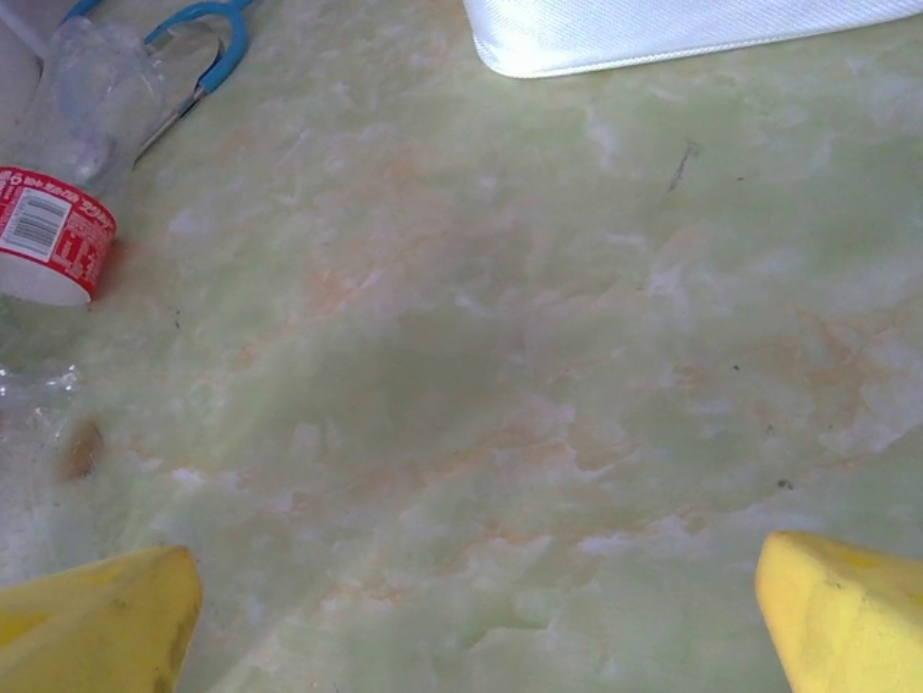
Query: As the camera sees it, are both 'the gripper isn't right of the red-labelled bottle at column 52, row 230' and 'the red-labelled bottle at column 52, row 230 isn't left of the gripper' true?
Result: No
Query: In pixel coordinates, is x of the red-labelled bottle at column 52, row 230 minus x of the blue stethoscope at column 201, row 45 positive or negative?
Result: Negative
Query: Seen through the back of a slide of this image, which side holds the blue stethoscope at column 201, row 45, right or left?
Result: Right
Query: For a loop over y counting up from 0 in top-left-origin pixel coordinates, which is reached first, the blue stethoscope at column 201, row 45 or the red-labelled bottle at column 52, row 230?
Result: The blue stethoscope
Query: If you stood in front of the camera looking at it, would the flat white lidded box at column 678, row 28 be on your left?
Result: Yes
